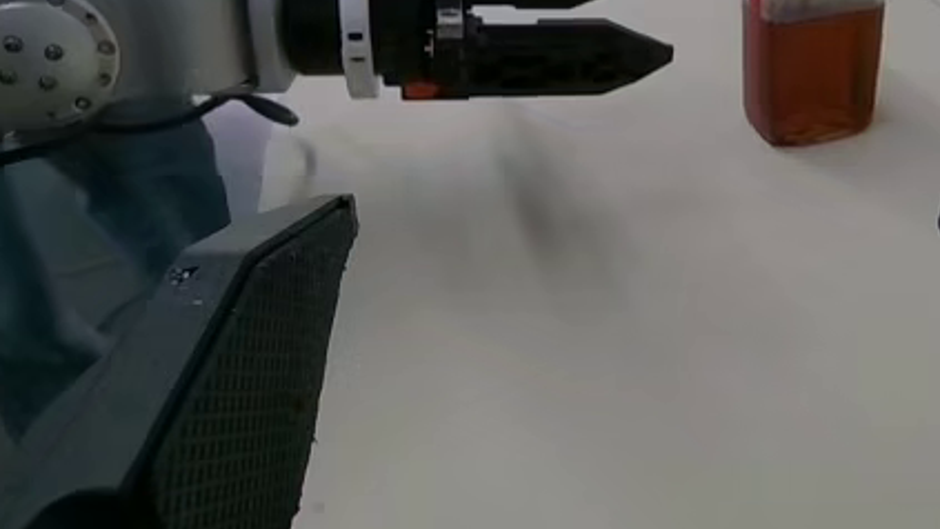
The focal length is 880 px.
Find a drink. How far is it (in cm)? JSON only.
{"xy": [812, 72], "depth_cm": 37.5}
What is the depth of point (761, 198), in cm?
35.9
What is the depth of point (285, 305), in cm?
7.9
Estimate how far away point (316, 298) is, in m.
0.088
